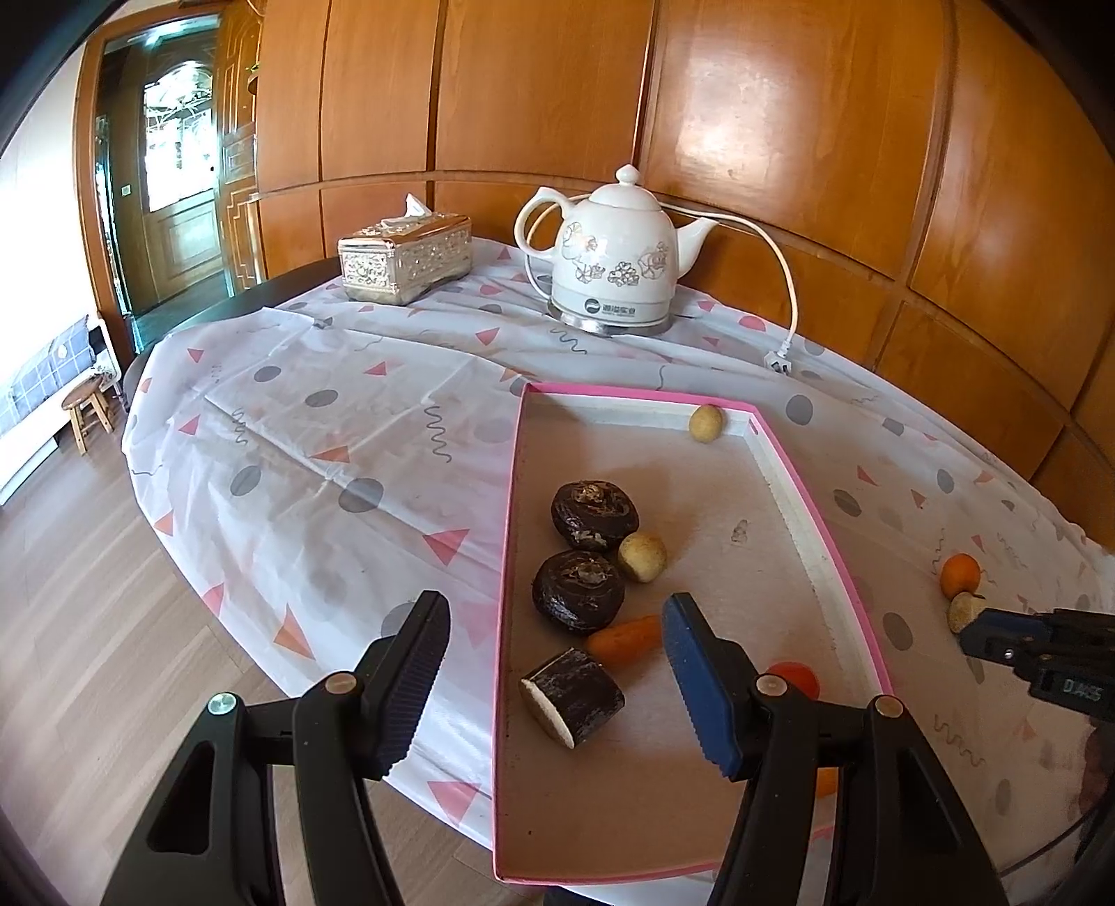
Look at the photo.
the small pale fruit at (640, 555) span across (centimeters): 2.5
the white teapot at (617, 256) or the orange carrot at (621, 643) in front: orange carrot
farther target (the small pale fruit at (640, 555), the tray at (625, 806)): small pale fruit
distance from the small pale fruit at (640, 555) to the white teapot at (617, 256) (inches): 13.1
